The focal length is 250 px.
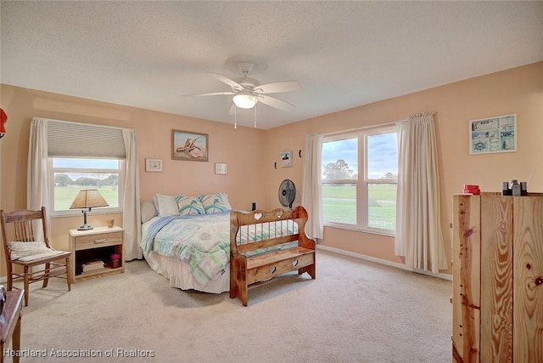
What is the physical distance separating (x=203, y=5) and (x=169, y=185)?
3310mm

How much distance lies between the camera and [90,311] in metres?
2.39

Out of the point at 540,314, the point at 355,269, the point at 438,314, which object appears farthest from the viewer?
the point at 355,269

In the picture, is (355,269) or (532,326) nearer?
(532,326)

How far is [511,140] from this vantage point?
2.71 m

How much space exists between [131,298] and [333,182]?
3408 millimetres

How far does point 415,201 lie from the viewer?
10.9ft

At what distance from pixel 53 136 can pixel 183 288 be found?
8.91ft

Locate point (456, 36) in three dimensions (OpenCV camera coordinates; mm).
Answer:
(1546, -1208, 2115)

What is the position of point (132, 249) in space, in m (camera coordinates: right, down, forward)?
(-2.15, 1.05, 3.91)

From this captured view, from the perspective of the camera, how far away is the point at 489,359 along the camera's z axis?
110cm

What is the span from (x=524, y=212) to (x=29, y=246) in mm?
4163

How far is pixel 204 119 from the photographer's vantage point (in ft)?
16.0

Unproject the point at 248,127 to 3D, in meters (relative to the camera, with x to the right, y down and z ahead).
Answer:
(-0.51, -1.20, 5.57)

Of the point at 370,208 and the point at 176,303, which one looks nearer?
the point at 176,303

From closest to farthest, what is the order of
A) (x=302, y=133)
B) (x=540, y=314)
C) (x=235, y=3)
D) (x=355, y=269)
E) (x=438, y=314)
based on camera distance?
1. (x=540, y=314)
2. (x=235, y=3)
3. (x=438, y=314)
4. (x=355, y=269)
5. (x=302, y=133)

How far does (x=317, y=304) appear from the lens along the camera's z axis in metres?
2.53

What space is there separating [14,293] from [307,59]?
284cm

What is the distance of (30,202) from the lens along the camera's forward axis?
3164 millimetres

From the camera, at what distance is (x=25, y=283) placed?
253cm

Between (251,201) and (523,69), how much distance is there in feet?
15.1

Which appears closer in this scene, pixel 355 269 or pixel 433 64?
pixel 433 64

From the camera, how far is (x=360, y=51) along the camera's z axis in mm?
2355
